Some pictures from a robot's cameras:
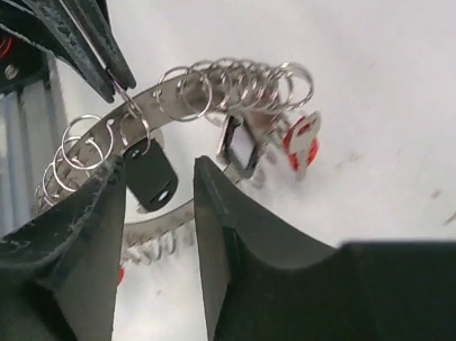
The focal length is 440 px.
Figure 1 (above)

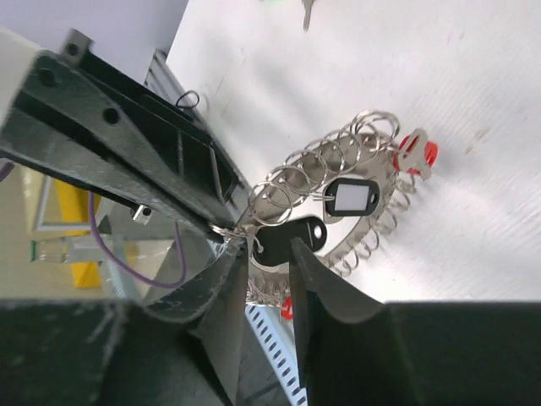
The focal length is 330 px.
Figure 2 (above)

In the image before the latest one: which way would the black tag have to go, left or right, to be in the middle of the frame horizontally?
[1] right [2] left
[1] right
